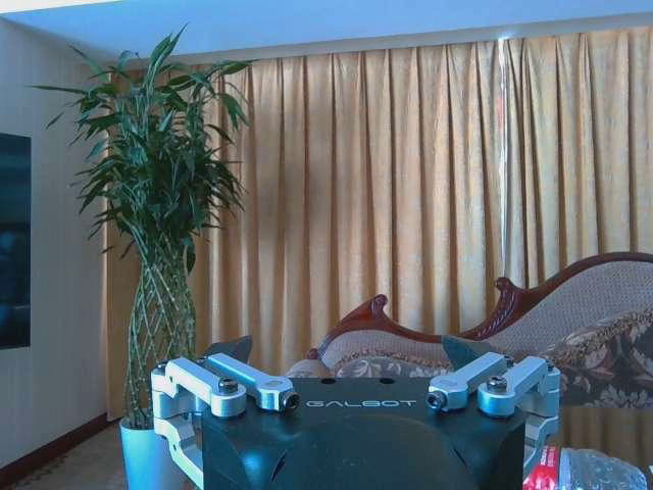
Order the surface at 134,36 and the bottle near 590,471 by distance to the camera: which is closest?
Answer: the bottle near 590,471
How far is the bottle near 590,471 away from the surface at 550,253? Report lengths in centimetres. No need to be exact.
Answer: 222 centimetres
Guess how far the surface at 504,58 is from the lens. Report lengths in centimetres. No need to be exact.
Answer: 236 centimetres
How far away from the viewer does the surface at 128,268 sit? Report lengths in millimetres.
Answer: 2637 millimetres
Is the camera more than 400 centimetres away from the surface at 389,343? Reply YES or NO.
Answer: NO
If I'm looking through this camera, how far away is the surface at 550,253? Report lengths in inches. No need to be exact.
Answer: 91 inches
